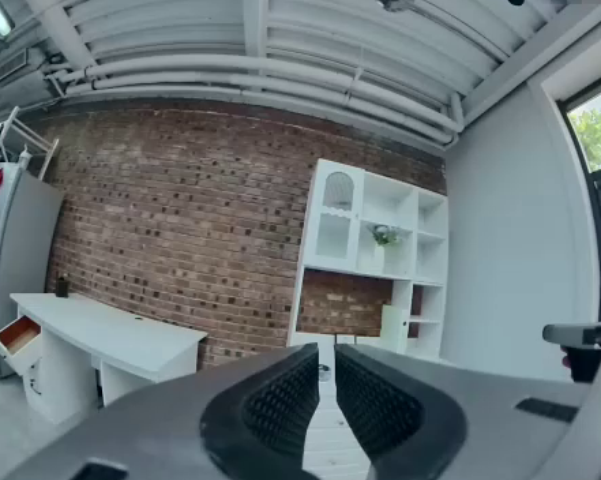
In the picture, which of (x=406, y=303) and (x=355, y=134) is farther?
(x=355, y=134)

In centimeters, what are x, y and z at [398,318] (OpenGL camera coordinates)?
(60.2, -49.3, -114.3)

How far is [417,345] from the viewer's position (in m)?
1.313

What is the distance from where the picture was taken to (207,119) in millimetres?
1558

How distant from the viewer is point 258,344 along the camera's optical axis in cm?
131.4

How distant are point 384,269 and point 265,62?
68.27 inches

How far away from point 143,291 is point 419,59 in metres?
2.769

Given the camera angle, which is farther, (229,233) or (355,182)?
(229,233)

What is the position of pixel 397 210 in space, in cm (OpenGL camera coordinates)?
(74.8, 23.0, -147.9)

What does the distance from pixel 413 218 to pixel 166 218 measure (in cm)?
174.4

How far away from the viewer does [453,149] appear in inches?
65.14

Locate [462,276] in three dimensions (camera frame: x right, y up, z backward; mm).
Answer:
(1329, -304, -1383)

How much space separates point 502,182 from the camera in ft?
3.584

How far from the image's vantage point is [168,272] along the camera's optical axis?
132.9 cm

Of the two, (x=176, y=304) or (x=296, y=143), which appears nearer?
(x=176, y=304)

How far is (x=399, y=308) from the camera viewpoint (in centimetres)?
114.6

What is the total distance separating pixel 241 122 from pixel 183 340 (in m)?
1.655

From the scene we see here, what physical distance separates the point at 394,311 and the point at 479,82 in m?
2.096

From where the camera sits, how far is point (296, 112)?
1664 mm

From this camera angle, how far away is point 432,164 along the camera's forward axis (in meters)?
1.756

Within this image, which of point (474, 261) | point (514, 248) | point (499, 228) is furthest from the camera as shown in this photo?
point (474, 261)

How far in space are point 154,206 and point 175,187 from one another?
0.209 m

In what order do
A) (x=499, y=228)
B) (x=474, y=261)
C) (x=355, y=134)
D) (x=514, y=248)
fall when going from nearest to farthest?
(x=514, y=248) → (x=499, y=228) → (x=474, y=261) → (x=355, y=134)
